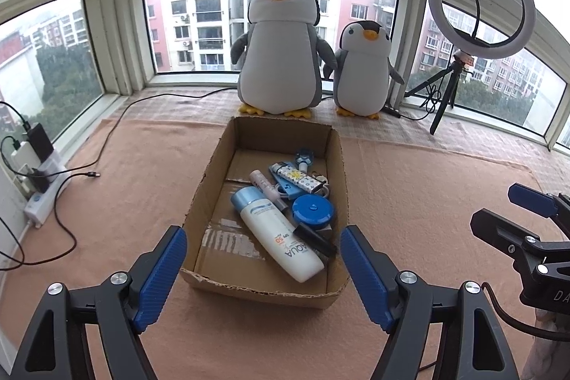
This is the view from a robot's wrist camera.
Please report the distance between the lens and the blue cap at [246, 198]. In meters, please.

Approximately 0.306 meters

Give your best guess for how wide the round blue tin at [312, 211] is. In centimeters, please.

Approximately 5.2 centimeters

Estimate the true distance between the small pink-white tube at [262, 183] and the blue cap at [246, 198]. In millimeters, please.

Approximately 39 millimeters

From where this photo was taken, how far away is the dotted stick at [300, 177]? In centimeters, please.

Approximately 32.8 centimeters

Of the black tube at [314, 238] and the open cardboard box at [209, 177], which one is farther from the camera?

The open cardboard box

